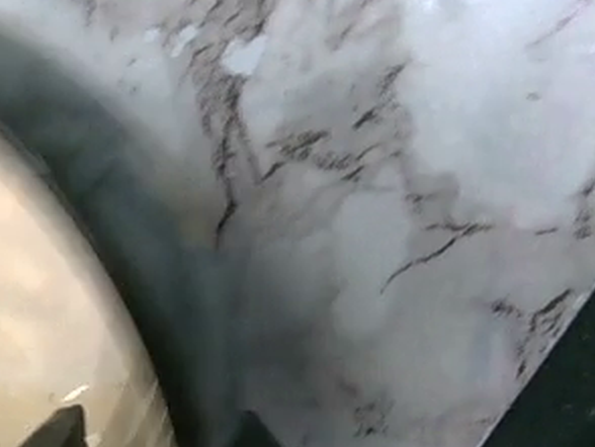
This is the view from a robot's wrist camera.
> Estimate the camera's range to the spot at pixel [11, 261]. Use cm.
Roughly 14.8 centimetres from the viewpoint.
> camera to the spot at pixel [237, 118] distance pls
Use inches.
6.0 inches.
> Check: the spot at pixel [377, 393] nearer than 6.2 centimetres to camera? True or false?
False
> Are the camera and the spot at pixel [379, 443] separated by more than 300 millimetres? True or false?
False
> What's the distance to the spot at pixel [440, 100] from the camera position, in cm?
14.0 centimetres, roughly.
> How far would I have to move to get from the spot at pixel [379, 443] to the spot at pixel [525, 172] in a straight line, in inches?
Best guess: 2.2 inches.
